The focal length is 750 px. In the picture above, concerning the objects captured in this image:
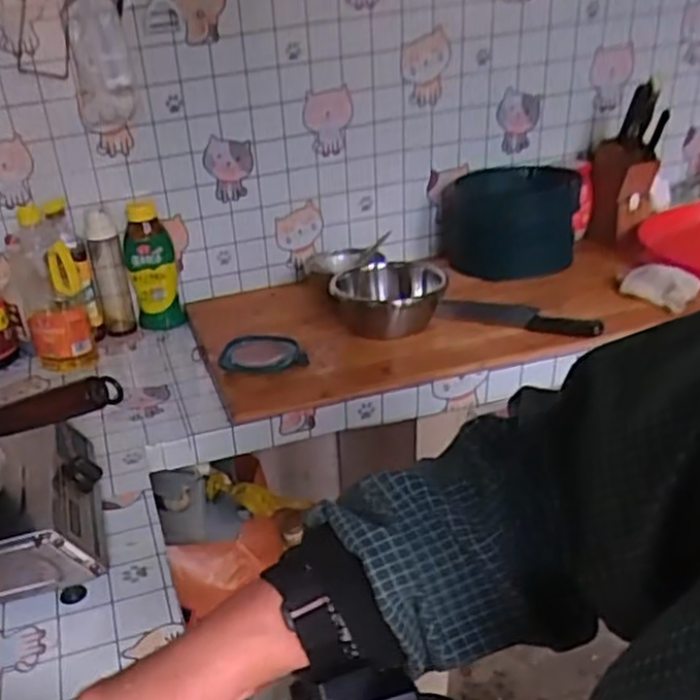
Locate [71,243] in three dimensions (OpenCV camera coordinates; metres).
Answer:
(-0.508, -0.193, 1.349)

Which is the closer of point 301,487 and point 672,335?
point 672,335

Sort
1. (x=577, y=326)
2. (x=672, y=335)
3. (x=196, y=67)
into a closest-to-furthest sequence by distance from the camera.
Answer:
(x=672, y=335) → (x=577, y=326) → (x=196, y=67)

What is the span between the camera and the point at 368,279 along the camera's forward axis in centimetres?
134.7

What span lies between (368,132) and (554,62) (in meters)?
0.365

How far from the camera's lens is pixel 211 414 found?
1133mm

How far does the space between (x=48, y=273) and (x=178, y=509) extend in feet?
1.565

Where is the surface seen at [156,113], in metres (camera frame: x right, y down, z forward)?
(-0.354, -0.424, 1.387)

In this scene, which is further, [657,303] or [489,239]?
[489,239]

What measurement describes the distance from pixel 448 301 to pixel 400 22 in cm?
51.1

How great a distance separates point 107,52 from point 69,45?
70mm

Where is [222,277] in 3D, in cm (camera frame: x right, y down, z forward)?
(-26.0, -14.3, 151.5)

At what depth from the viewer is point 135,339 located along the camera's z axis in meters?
1.401

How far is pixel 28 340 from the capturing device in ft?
4.452

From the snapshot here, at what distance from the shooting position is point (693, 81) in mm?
1671

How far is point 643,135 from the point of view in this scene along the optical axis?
1.518 metres

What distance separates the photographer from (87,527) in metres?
0.814

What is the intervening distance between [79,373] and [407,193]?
0.739m

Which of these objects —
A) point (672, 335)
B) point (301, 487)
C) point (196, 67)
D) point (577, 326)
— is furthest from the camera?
point (301, 487)

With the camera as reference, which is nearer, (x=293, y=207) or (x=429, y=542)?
(x=429, y=542)

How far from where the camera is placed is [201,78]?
1389 mm

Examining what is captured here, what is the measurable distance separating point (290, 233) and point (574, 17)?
0.644m

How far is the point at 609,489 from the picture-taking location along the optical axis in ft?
1.127
